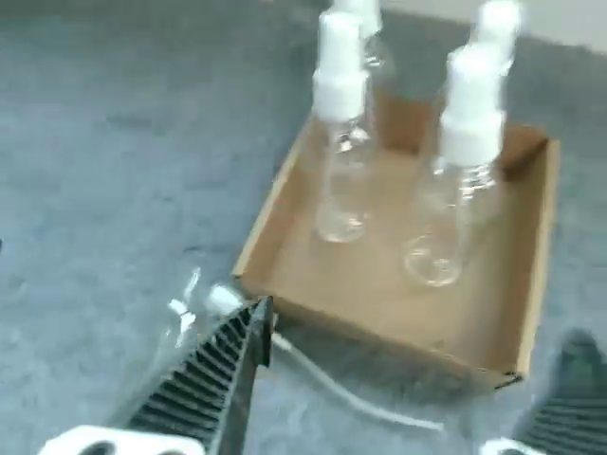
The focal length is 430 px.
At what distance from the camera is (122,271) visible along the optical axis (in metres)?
0.285

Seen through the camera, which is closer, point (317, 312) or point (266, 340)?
point (266, 340)

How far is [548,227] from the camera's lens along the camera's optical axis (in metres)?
0.234

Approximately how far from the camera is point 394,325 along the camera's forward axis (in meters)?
0.252

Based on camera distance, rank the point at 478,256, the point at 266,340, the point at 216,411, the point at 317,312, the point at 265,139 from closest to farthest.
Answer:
the point at 216,411 → the point at 266,340 → the point at 317,312 → the point at 478,256 → the point at 265,139

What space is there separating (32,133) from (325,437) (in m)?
0.329

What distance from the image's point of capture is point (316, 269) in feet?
0.897

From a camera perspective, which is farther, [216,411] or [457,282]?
[457,282]

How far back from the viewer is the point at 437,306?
25.7cm

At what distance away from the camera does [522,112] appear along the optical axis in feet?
1.074

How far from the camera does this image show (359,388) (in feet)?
0.777

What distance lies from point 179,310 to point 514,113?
0.921 ft

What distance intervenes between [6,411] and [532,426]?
281mm

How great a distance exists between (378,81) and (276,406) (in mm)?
191

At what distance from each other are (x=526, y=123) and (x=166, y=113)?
0.283m

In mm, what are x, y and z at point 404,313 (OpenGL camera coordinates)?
(54, -51, -256)

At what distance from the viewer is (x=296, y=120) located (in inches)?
13.42

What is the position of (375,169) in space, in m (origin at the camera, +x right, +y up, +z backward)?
(0.044, 0.043, -0.310)

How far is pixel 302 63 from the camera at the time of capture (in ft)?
1.222

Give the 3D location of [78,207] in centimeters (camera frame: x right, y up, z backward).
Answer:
(-17.2, 1.5, -31.3)

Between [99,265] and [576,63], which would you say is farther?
[576,63]

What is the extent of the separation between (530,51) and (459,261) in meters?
0.212

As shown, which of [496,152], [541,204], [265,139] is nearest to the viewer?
[496,152]
